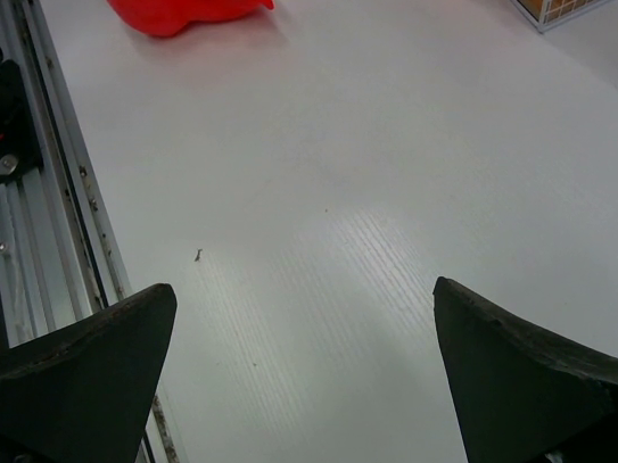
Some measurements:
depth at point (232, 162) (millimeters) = 443
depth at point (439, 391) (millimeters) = 312
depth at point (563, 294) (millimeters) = 314
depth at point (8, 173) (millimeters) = 515
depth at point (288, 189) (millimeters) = 413
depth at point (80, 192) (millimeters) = 488
